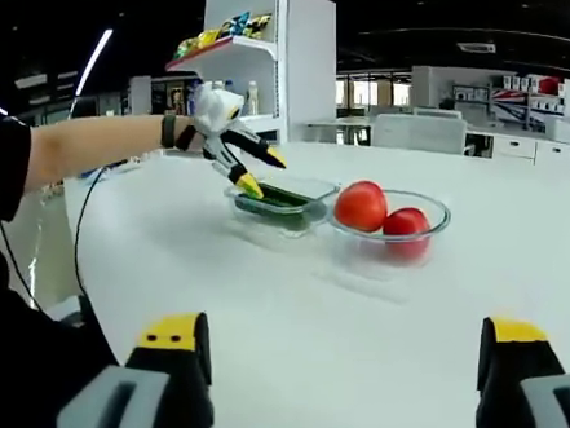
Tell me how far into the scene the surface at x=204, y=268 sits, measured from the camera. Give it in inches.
14.8

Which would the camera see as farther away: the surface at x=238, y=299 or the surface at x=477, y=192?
surface at x=477, y=192

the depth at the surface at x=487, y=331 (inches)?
3.0

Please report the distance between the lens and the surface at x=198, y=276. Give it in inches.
14.2

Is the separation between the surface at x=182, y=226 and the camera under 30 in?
Yep.

